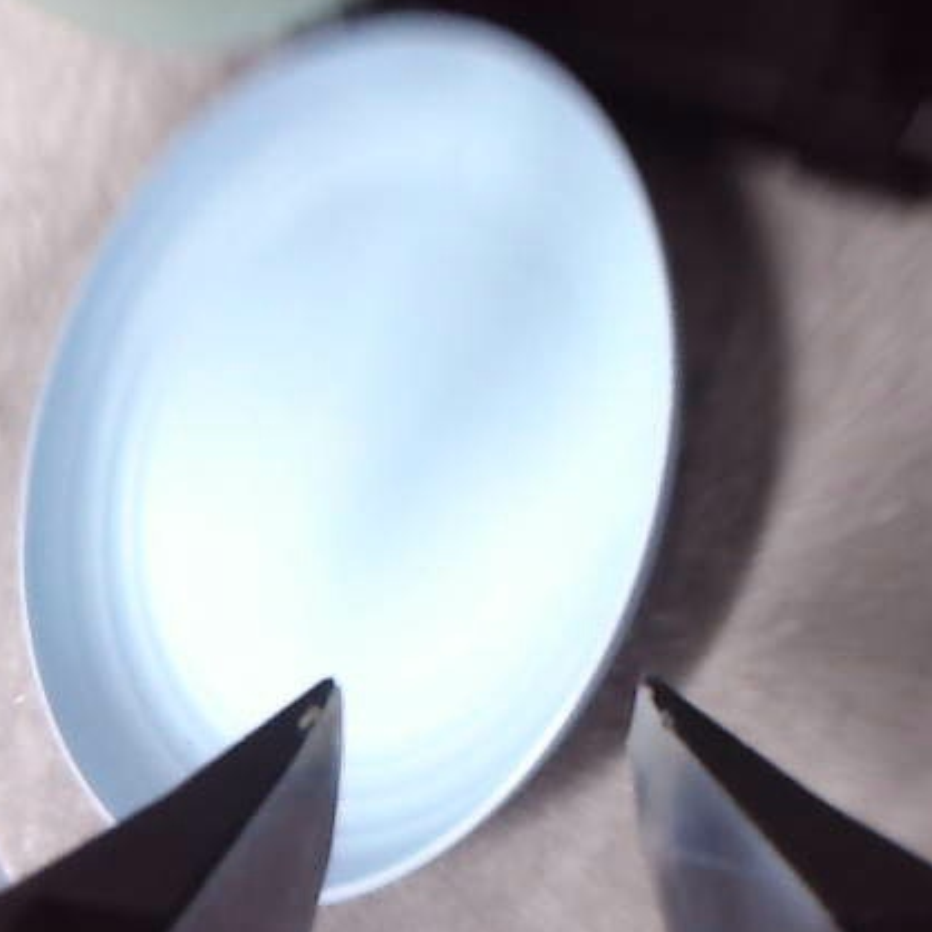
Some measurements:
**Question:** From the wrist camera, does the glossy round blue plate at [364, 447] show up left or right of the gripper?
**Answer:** left

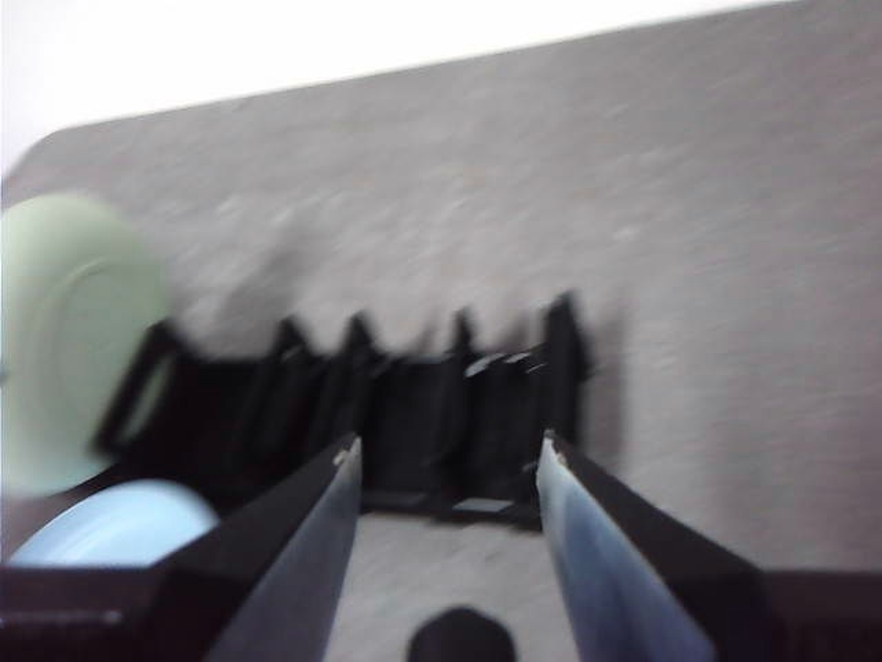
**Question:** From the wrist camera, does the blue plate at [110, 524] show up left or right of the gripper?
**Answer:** left

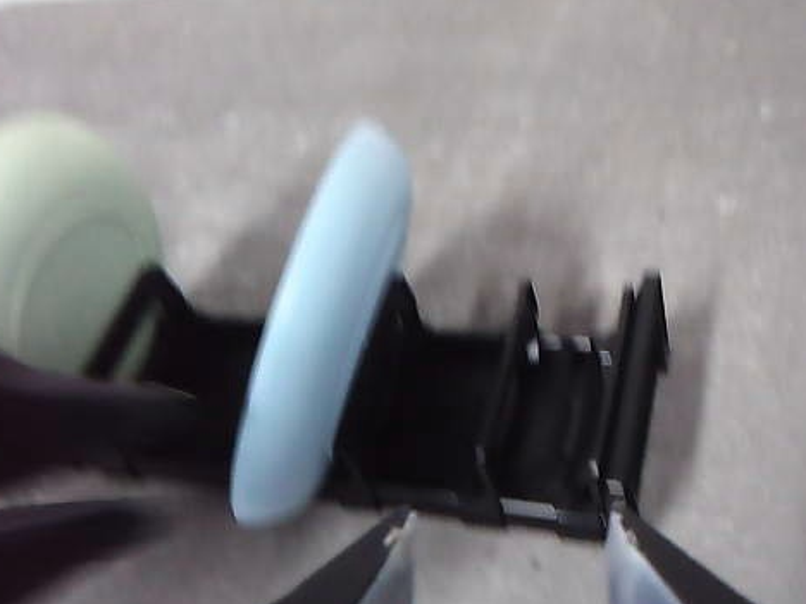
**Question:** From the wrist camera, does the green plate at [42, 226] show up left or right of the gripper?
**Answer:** left

